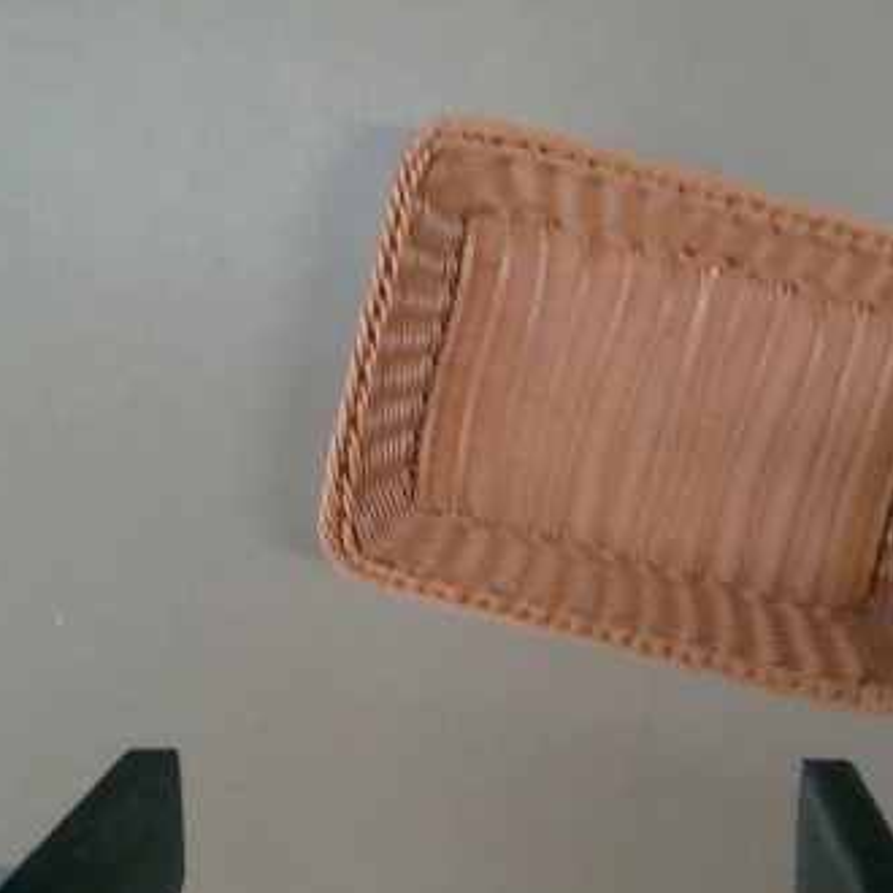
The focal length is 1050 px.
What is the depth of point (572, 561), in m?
0.590
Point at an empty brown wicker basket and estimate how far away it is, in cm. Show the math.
Pixel: (713, 209)
Opposite edges: (623, 647), (742, 189)
Apparent span = sqrt((742 - 623)^2 + (647 - 189)^2) = 473 px
Real span ≈ 24.1 cm
Depth = focal length * real span / apparent span = 1050 * 24.1 / 473 = 53.5 cm
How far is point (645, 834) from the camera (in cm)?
62.2
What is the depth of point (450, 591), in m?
0.541
